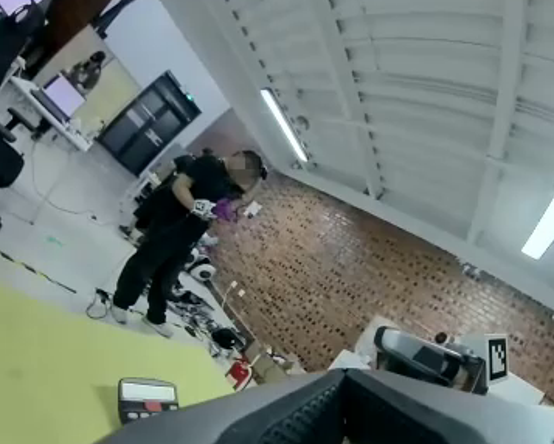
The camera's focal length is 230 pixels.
which one closer to camera, the spot at (362,249) or the spot at (211,249)?
=> the spot at (362,249)
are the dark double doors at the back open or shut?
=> they look shut
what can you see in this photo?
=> a calculator on a yellow surface, a person in black clothes, a brick wall, dark double doors, a monitor on a desk, ceiling lights and a pile of clutter on the floor.
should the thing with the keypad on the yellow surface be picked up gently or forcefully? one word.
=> gently
Depth-wise, the spot at (174,104) or the spot at (283,294): which comes first?
=> the spot at (283,294)
Would you say the spot at (483,239) sits under 4 meters away from the camera?
=> yes
Which is closer: the spot at (332,235), the calculator seen at (148,396)?
=> the calculator seen at (148,396)
